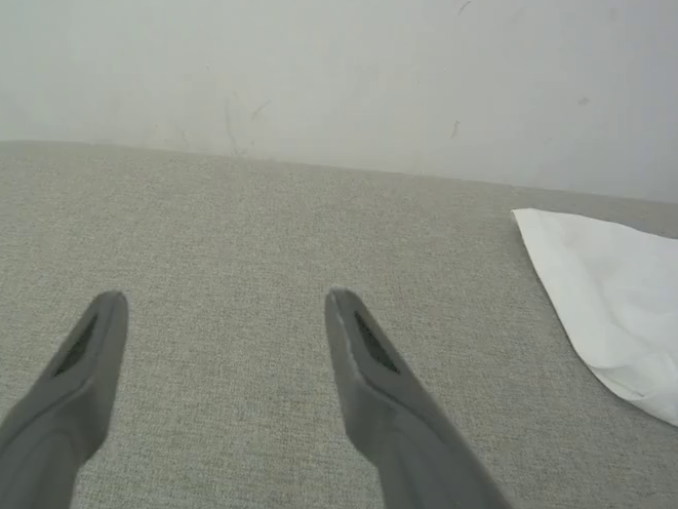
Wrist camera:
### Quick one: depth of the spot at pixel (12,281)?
278 mm.

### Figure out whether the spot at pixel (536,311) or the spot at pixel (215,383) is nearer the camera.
The spot at pixel (215,383).

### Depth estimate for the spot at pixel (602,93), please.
589 mm.

